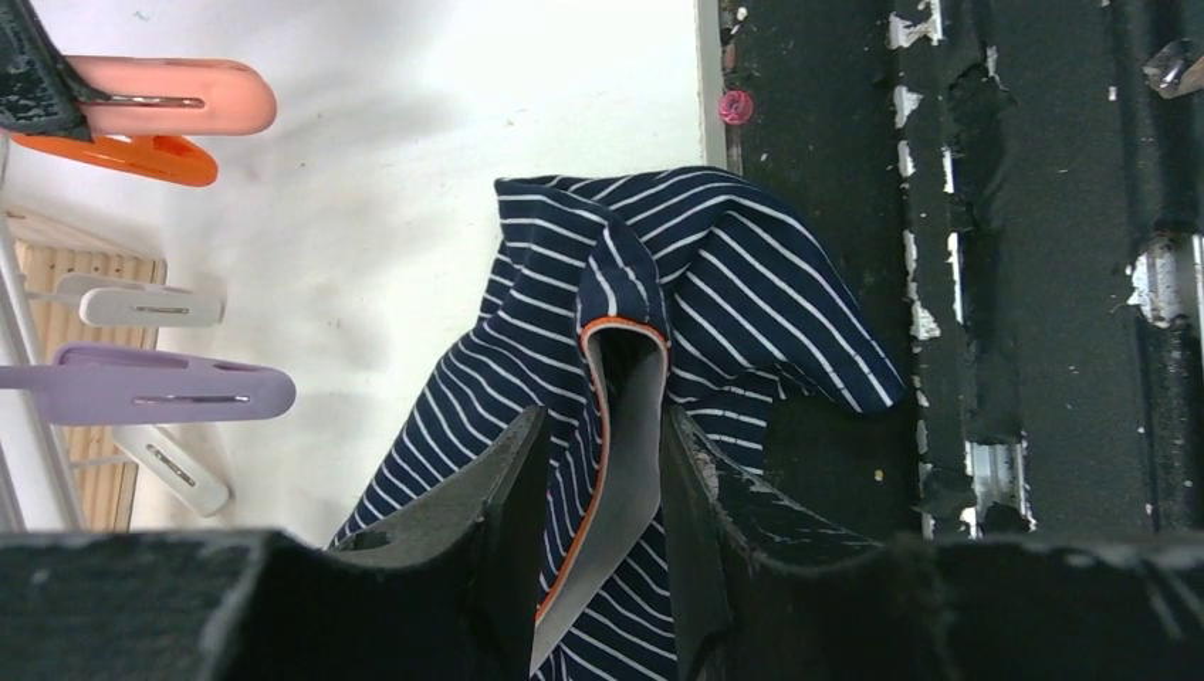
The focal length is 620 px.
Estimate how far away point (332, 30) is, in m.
0.24
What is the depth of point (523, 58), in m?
0.19
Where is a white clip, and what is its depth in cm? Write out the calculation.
Pixel: (114, 301)
Endpoints: (122, 325), (129, 281)
Size in pixels = √((129 − 122)² + (325 − 281)²) = 45 px
Physical size ≈ 1.8 cm
Distance = focal length × physical size / size in pixels = 620 × 1.8 / 45 = 24.8 cm
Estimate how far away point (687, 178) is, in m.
0.15
